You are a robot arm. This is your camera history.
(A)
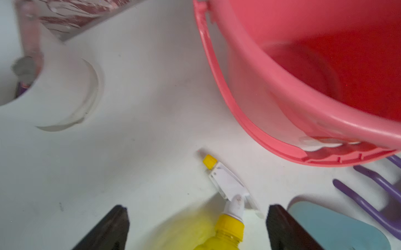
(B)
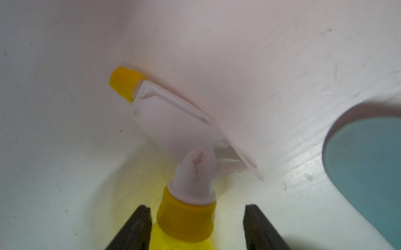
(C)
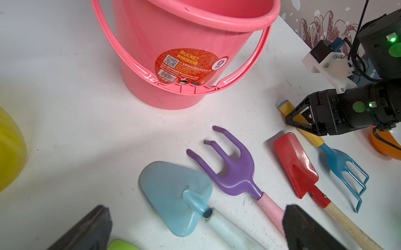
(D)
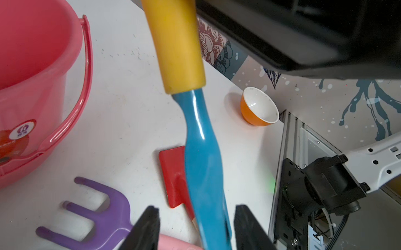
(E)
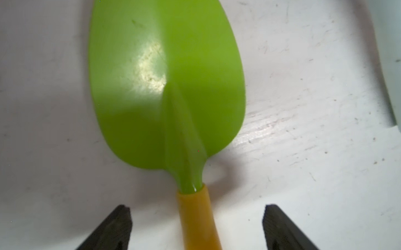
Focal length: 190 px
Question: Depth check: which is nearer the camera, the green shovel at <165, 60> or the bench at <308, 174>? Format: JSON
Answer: {"result": "green shovel"}

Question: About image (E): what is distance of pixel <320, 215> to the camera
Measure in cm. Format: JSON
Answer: {"result_cm": 14}

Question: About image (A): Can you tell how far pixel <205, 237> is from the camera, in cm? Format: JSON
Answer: {"result_cm": 24}

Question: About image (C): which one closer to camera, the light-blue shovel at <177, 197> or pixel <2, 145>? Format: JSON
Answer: {"result": "pixel <2, 145>"}

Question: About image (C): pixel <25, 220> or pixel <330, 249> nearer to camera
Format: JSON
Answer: {"result": "pixel <330, 249>"}

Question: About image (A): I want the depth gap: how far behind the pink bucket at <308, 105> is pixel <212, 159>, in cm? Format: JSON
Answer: {"result_cm": 16}

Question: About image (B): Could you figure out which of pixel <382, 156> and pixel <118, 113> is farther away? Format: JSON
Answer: {"result": "pixel <118, 113>"}

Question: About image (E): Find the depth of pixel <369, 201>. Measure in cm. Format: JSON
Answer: {"result_cm": 14}

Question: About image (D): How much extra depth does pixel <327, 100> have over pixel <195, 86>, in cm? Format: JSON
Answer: {"result_cm": 53}

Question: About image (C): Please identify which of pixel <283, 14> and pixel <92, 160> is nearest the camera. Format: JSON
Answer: {"result": "pixel <92, 160>"}

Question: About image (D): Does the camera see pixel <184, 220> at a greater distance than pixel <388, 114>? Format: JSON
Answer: {"result": false}

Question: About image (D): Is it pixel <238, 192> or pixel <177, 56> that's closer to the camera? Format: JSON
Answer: {"result": "pixel <177, 56>"}

